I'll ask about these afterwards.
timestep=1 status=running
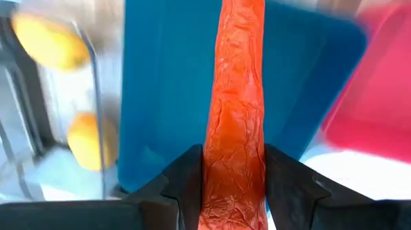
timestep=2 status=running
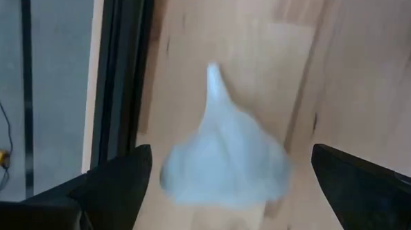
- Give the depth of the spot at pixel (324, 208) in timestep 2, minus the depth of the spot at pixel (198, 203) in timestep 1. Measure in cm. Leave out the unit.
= 4
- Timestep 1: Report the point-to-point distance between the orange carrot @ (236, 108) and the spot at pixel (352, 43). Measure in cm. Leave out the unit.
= 14
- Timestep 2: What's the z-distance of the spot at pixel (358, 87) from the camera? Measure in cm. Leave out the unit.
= 11
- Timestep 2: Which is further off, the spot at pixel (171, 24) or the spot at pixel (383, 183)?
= spot at pixel (171, 24)
